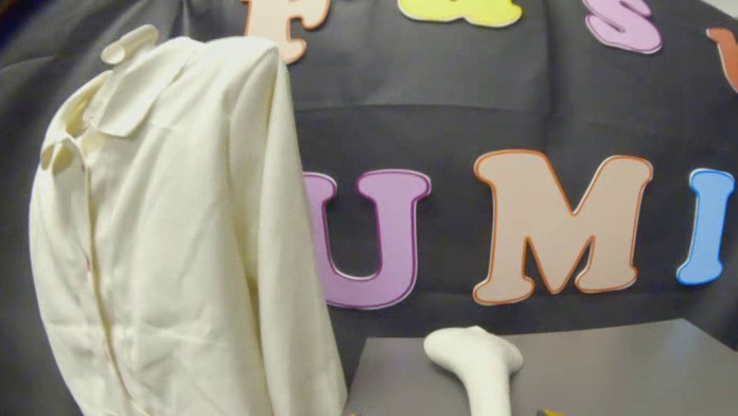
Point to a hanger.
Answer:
(128, 44)

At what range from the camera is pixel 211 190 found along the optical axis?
8.97 inches

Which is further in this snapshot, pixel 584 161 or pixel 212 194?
pixel 584 161

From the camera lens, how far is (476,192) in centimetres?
53.5

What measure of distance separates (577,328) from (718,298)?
0.380 m

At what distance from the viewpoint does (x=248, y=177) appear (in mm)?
250

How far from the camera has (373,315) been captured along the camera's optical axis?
1.973ft

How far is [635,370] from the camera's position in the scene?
28.6 centimetres

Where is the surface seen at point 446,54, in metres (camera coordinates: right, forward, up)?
(0.113, 0.532, 0.314)

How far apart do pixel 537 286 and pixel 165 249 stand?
55.5 centimetres

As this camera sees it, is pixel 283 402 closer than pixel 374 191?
Yes

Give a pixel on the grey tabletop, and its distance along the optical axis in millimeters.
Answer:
(667, 388), 225 millimeters

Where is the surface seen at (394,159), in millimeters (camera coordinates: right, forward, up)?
(39, 559, 91)

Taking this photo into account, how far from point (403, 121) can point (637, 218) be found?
0.457 m

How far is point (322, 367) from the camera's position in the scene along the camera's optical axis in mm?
278

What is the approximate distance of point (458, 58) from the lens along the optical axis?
20.78 inches

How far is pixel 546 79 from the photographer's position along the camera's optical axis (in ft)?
1.630

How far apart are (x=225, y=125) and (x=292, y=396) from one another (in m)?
0.251
